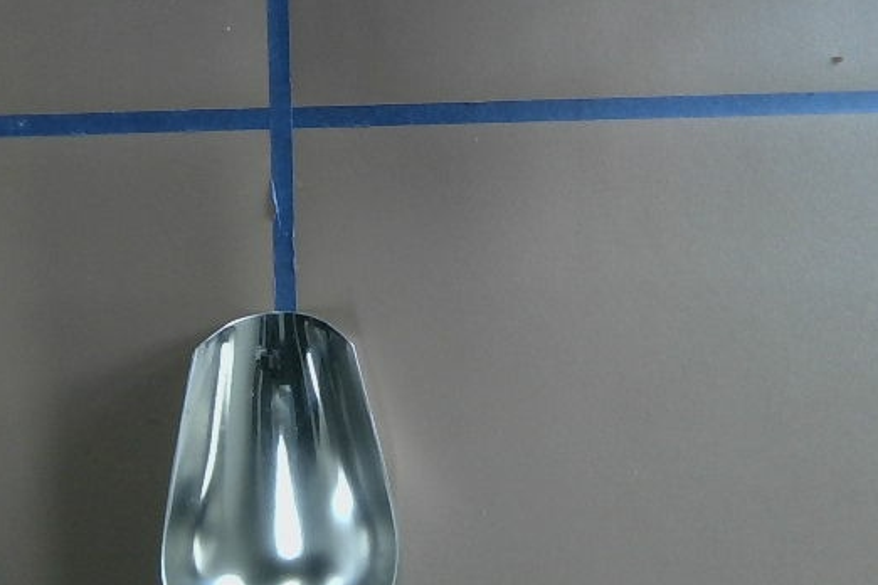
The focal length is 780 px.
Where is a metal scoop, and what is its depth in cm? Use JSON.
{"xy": [280, 503], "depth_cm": 33.6}
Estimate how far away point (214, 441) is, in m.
0.337
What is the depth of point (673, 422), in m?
0.364
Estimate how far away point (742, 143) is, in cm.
36.3
